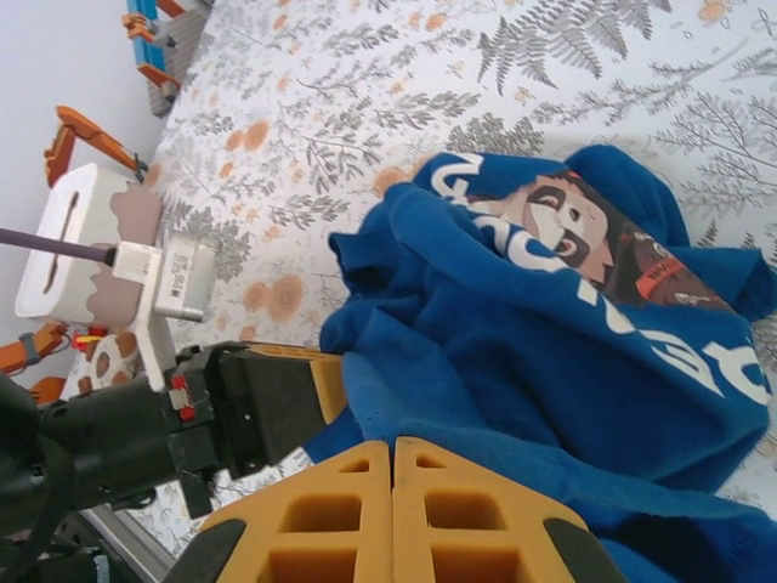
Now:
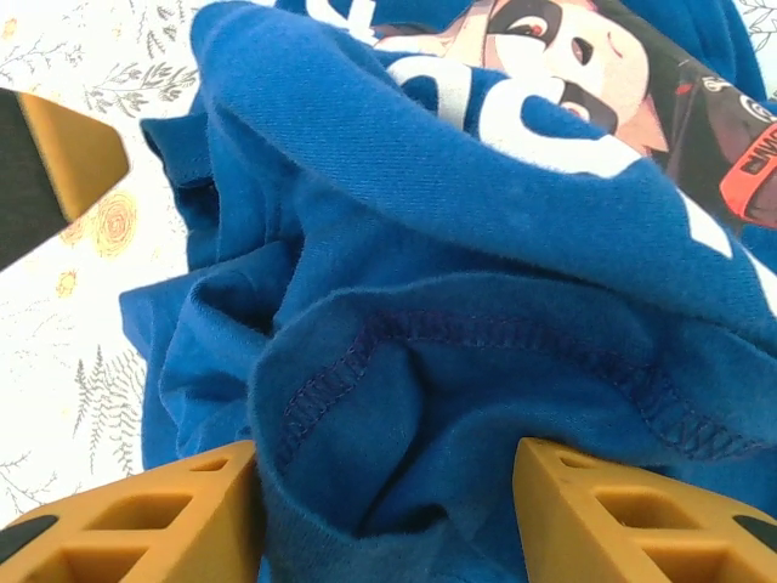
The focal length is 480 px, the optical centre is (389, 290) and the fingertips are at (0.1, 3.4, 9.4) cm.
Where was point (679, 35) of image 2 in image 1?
[633, 209]
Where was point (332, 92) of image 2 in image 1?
[448, 239]
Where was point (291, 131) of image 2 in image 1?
[431, 252]
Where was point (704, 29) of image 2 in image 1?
[647, 206]
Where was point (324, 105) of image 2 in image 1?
[445, 243]
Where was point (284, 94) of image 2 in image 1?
[429, 238]
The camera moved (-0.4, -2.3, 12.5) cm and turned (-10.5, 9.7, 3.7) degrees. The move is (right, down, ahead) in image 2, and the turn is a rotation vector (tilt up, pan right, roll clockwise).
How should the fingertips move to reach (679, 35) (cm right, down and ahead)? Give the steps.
Same point in image 1: (633, 209)
Lens distortion: small
With the camera's turn undone = (633, 209) rotated by (10.5, -9.7, -3.7) degrees = (539, 110)
Shift in x = 539 − 679 = -140 px
Pixels from centre = 539 − 389 = 150 px
Depth = (focal length × move right − pixels from centre × move ahead) / shift = (480 × (-0.4) − 150 × 12.5) / (-140) = (-192 − 1875) / (-140) = -2067 / (-140) = 14.8 cm
Right of the camera = (x − centre x) × depth / focal length = (679 − 389) × 14.8 / 480 = 8.9 cm
Down from the camera = (y − centre y) × depth / focal length = (35 − 290) × 14.8 / 480 = -7.9 cm
Offset = (right, down, depth) − fingertips = (8.9, -7.9, 14.8) − (0.1, 3.4, 9.4) = (8.8, -11.3, 5.4) cm
Would the fingertips close on that exact spot? no
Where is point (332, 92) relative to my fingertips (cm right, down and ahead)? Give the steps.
Same point in image 1: (448, 239)
Lens distortion: too large to triangulate
Depth by eye ≈ 7.6 cm
Right of the camera = (x − centre x) × depth / focal length = (332 − 389) × 7.6 / 480 = -0.9 cm
Down from the camera = (y − centre y) × depth / focal length = (92 − 290) × 7.6 / 480 = -3.1 cm
Offset = (right, down, depth) − fingertips = (-0.9, -3.1, 7.6) − (0.1, 3.4, 9.4) = (-1.0, -6.5, -1.8) cm
Would the fingertips close on that exact spot? no
